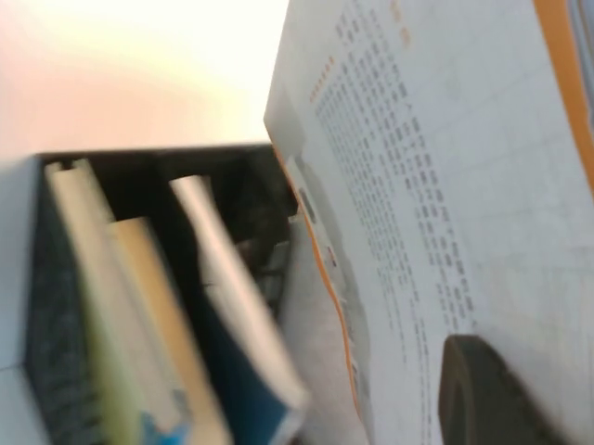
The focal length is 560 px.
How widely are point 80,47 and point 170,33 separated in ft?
0.201

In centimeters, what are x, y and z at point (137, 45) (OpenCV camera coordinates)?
(-10.4, -12.4, 37.9)

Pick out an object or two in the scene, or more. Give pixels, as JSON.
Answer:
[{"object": "stand", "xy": [231, 172]}]

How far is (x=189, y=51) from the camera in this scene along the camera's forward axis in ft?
1.328

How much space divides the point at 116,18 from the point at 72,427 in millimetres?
283

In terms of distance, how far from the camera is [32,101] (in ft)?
1.187

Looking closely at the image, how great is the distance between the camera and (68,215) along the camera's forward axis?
1.079 ft

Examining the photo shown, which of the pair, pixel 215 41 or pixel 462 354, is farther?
pixel 215 41

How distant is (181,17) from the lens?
38.3cm

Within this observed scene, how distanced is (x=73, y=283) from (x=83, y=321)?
0.077 ft

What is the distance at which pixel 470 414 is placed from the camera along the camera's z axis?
0.264 feet

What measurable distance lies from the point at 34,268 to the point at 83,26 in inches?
7.00

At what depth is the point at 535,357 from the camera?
95mm

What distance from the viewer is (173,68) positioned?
40.7 cm

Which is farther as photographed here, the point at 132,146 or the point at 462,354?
the point at 132,146

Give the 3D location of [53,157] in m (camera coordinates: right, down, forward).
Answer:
(-0.168, -0.051, 0.396)

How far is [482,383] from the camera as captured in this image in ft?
0.290
